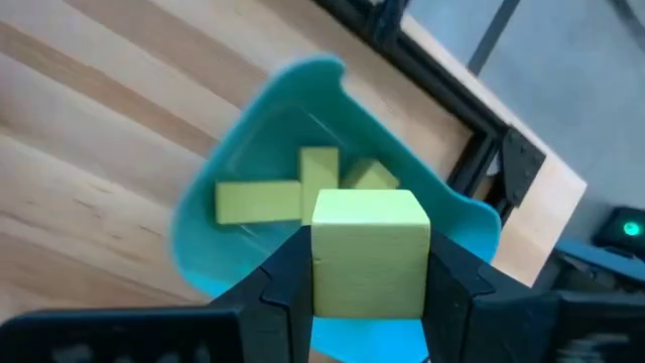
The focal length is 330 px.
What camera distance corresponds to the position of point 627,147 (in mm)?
1787

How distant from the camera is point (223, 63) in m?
0.23

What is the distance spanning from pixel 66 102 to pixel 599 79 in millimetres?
2119

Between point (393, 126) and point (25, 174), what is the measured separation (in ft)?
0.88

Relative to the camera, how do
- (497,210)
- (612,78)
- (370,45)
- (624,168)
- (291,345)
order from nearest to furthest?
1. (291,345)
2. (370,45)
3. (497,210)
4. (612,78)
5. (624,168)

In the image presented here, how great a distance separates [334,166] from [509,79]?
1463 millimetres

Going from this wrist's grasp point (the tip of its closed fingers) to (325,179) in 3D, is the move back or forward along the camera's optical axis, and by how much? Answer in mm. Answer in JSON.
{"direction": "forward", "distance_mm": 144}

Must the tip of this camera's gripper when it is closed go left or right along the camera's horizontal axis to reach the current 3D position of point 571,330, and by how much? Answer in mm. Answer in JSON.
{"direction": "right", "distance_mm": 19}

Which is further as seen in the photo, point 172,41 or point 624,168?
point 624,168

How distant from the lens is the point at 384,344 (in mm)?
235

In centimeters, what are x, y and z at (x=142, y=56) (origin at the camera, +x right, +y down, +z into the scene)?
(-12.4, -8.3, 21.6)

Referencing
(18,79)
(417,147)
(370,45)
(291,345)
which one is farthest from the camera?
(417,147)

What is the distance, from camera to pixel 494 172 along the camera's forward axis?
31.4 cm

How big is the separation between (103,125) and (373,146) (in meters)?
0.19

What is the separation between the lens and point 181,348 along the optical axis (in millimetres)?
37

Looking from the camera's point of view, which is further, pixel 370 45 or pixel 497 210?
pixel 497 210

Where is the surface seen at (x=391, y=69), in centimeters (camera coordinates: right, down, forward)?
(5.3, -9.5, 27.7)

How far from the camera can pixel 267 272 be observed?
0.07 metres

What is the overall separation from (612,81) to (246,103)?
211.0 cm

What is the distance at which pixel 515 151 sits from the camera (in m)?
0.31

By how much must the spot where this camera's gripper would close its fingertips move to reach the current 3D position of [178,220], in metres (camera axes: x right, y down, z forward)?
(-0.088, 0.002, 0.059)

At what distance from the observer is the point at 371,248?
8.5cm

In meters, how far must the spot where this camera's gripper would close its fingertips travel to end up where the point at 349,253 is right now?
0.02

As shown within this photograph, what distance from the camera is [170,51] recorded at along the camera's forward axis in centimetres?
22.1

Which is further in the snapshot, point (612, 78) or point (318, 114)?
point (612, 78)

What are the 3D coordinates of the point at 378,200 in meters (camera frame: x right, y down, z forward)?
(0.015, 0.006, 0.100)

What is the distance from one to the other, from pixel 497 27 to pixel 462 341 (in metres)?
1.60
